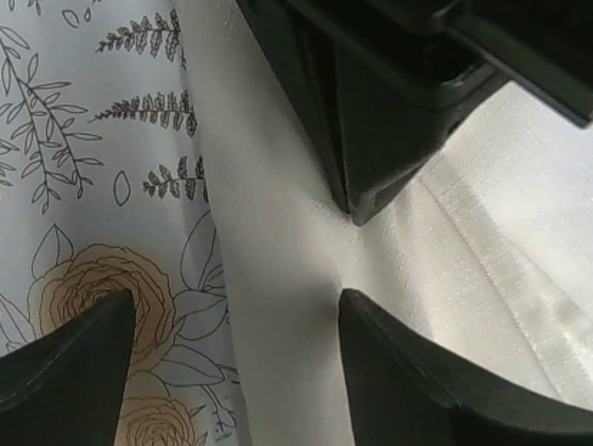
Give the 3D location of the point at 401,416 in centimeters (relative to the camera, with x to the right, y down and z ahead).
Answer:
(1.7, 3.1, 9.1)

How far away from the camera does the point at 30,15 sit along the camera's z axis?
5.48 inches

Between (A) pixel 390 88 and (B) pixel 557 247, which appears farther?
(B) pixel 557 247

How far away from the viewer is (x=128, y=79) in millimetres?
148

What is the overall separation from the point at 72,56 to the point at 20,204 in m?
0.042

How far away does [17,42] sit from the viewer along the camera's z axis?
13.9cm

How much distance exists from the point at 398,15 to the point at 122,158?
0.101m

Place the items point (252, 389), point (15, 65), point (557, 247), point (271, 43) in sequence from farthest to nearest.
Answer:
point (557, 247) → point (252, 389) → point (15, 65) → point (271, 43)

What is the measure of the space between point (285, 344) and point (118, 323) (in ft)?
0.188

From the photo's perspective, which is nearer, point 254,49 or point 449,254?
point 254,49

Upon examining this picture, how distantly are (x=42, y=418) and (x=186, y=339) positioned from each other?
0.280ft

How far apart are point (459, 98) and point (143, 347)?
0.117 m

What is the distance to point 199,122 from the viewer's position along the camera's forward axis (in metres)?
0.154

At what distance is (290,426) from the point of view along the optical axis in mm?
170

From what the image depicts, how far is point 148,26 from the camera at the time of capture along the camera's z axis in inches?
5.80

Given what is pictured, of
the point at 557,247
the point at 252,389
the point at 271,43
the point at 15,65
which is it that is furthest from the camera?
the point at 557,247

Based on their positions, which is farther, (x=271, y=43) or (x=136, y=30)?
(x=136, y=30)

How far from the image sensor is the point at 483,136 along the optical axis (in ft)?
0.579

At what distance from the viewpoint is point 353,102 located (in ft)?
0.343

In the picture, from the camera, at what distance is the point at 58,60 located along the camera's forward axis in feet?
0.468

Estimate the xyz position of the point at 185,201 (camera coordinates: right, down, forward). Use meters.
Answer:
(-0.031, -0.006, 0.157)

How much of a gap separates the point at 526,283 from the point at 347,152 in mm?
92

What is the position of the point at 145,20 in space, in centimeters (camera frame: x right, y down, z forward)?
(-4.0, -5.4, 14.7)
